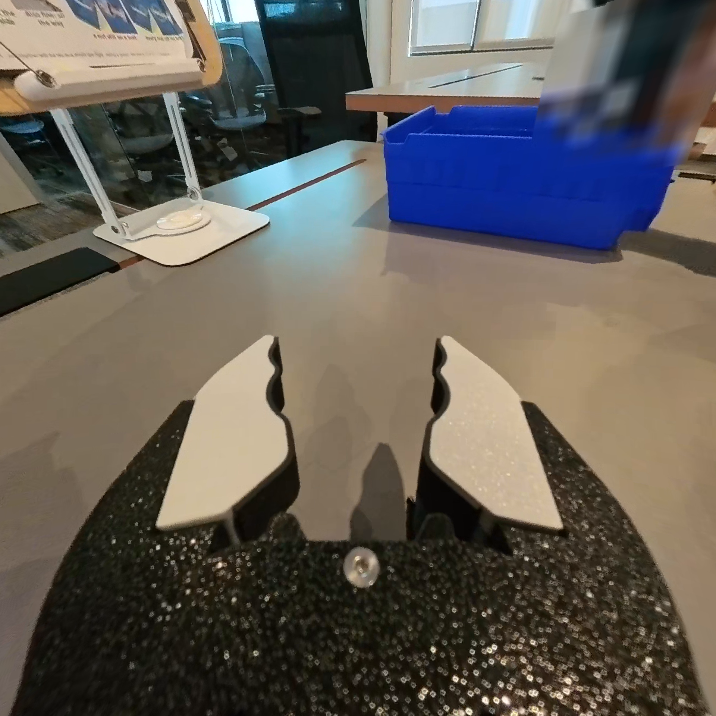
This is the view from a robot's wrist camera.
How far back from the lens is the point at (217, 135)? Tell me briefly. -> Roughly 2963 millimeters from the viewpoint.
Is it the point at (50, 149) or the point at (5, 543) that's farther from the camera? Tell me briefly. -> the point at (50, 149)
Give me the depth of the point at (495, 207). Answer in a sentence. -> It's roughly 356 millimeters from the lens.
